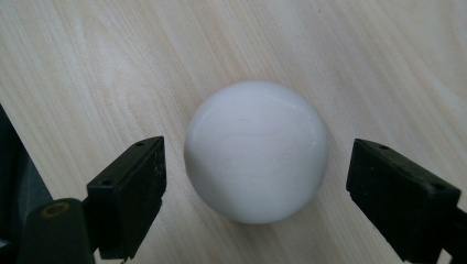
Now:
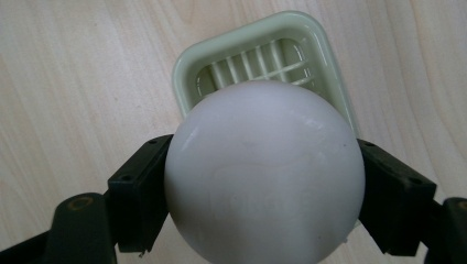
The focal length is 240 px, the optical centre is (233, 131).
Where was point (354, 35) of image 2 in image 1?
out of view
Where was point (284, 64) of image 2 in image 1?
out of view
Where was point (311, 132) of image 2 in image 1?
moved
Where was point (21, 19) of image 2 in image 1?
out of view
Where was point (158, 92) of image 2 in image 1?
out of view
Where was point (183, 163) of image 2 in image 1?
moved
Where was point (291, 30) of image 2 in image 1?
out of view
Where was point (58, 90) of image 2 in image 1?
out of view
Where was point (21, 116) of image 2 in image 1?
out of view
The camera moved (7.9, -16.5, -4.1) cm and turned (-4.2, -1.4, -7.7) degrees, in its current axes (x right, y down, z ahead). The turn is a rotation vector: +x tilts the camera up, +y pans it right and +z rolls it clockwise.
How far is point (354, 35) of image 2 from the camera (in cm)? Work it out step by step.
Same point in image 1: out of view, so can't triangulate
Estimated depth ~ 15.1 cm
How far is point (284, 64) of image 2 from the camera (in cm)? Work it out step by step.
Same point in image 1: out of view, so can't triangulate
Estimated depth ~ 13.7 cm
